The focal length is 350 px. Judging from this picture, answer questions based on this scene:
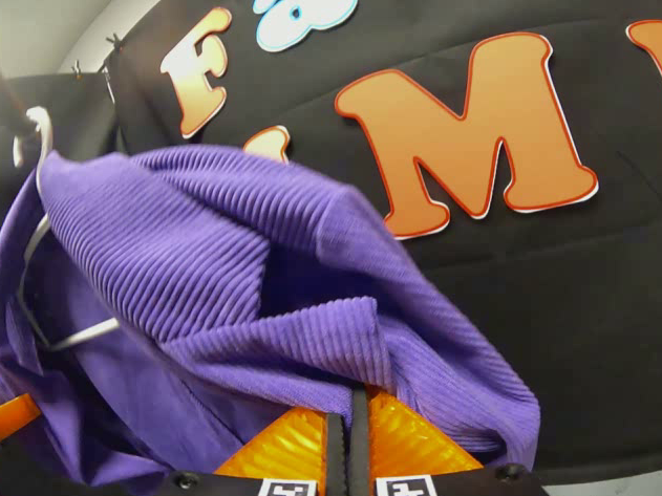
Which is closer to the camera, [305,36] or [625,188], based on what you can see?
[625,188]

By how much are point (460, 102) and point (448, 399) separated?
475mm

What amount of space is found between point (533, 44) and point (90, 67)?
1.40 m

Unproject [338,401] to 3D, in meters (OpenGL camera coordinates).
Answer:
(0.002, -0.065, -0.113)

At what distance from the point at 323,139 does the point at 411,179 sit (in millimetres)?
175

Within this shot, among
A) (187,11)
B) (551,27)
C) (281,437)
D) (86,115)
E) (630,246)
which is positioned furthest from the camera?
(86,115)

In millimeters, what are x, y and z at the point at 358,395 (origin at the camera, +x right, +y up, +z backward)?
(10, -64, -117)

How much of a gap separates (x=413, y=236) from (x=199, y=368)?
47.2 cm

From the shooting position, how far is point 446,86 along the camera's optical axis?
0.44 m

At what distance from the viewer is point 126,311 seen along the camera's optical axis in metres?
0.12

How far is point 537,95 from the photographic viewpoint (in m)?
0.38

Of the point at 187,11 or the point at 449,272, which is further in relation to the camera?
the point at 187,11

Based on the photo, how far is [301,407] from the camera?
0.377 ft

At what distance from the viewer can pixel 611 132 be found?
34.5cm

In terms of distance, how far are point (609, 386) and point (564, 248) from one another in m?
0.37

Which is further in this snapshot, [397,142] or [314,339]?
[397,142]

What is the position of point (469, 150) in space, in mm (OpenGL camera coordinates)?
(208, 167, -457)

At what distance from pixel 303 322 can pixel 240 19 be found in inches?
31.25

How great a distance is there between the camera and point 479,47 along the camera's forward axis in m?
0.39

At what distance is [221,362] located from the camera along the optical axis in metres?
0.12

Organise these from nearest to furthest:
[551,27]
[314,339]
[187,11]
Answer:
1. [314,339]
2. [551,27]
3. [187,11]

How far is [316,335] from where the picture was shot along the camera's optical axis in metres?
0.12

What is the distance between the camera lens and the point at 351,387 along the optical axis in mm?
121
